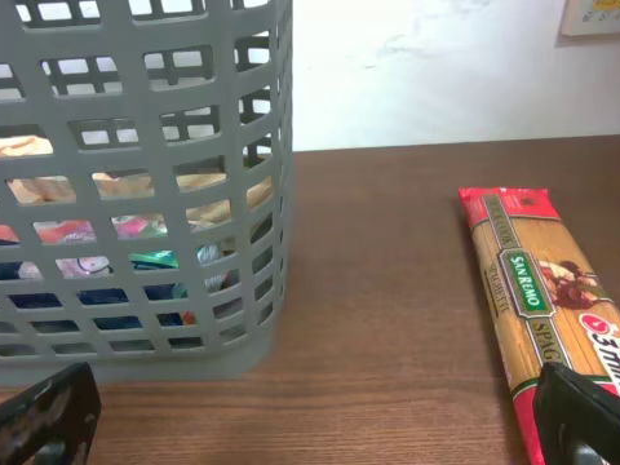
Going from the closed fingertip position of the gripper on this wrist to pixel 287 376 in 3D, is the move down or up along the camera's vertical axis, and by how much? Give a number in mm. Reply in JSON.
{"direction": "down", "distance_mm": 64}

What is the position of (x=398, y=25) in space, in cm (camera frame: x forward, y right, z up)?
(52.5, 11.2, 26.3)

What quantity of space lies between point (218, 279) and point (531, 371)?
7.67 inches

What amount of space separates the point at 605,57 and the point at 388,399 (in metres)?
0.555

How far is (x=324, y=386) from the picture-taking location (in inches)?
10.98

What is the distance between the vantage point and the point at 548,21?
51.8cm

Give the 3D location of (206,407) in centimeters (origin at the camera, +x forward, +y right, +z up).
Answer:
(27.2, -6.7, -11.3)

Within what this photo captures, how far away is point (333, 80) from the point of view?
566mm

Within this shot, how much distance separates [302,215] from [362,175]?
0.119 meters

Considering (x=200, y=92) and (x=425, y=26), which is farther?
(x=425, y=26)

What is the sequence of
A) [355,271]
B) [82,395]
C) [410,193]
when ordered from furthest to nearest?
[410,193], [355,271], [82,395]

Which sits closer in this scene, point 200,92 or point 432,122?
point 200,92

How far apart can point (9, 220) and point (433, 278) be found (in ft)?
0.989

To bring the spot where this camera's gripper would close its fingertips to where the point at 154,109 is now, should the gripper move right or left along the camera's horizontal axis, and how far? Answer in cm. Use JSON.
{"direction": "left", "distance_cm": 6.3}

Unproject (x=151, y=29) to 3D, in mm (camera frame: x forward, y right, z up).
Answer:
(146, -55, 71)

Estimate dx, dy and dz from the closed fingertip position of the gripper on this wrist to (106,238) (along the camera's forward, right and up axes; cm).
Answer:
(10.7, -9.9, 3.2)

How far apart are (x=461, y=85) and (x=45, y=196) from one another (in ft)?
1.740

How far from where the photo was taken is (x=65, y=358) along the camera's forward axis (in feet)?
0.890

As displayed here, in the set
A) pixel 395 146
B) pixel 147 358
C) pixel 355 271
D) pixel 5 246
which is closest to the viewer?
pixel 5 246

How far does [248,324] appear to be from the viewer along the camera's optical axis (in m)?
0.271

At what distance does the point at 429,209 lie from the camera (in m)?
0.459

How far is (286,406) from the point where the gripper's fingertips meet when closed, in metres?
0.191

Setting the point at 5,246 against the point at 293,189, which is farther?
the point at 293,189

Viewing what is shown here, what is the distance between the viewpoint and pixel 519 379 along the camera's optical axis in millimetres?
252

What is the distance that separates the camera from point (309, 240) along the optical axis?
0.422 meters

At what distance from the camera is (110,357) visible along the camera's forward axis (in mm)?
272

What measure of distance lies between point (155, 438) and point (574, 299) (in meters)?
0.295
